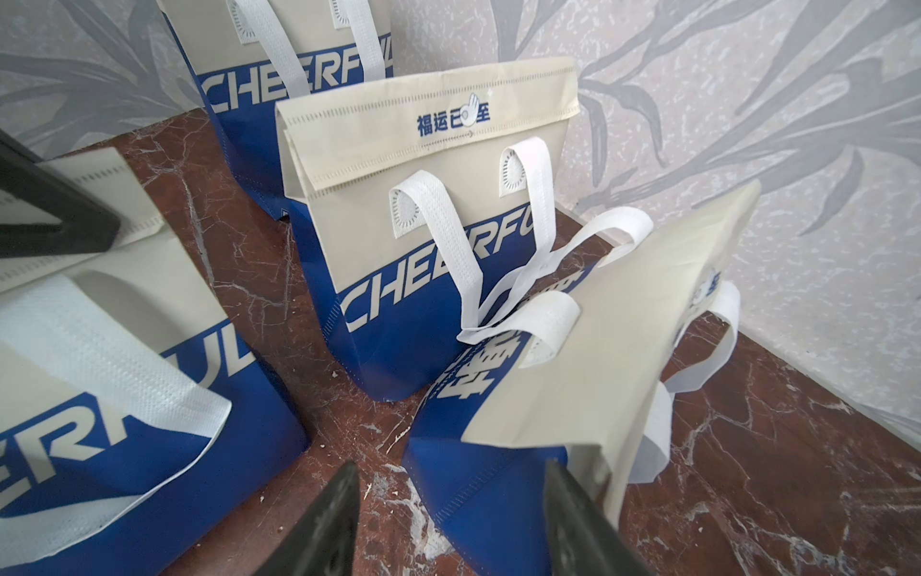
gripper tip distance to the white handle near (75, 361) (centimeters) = 15.2
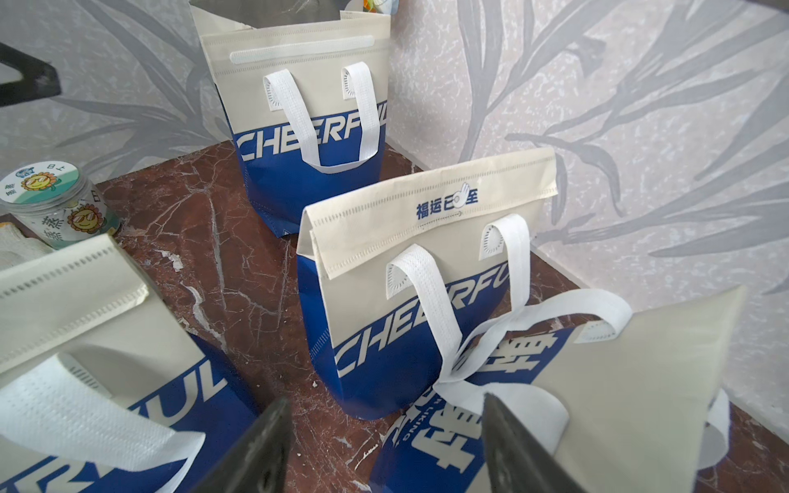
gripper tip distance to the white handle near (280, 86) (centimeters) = 30.3
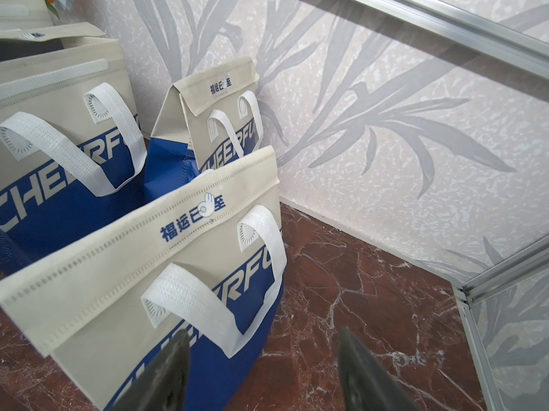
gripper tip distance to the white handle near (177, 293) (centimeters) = 7.8
